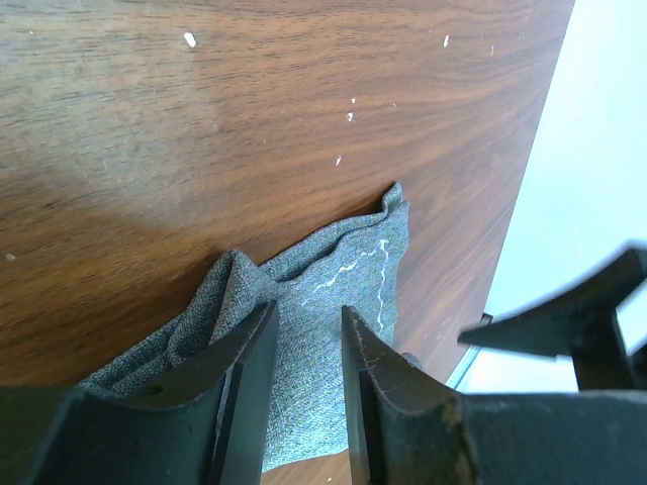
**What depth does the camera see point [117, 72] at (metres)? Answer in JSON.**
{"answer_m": 0.092}

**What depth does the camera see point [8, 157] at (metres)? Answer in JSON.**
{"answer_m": 0.081}

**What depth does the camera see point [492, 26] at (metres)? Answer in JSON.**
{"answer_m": 0.271}

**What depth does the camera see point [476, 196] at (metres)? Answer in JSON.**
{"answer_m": 0.385}

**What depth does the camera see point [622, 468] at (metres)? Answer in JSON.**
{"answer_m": 0.030}

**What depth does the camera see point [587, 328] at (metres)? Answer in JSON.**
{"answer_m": 0.240}

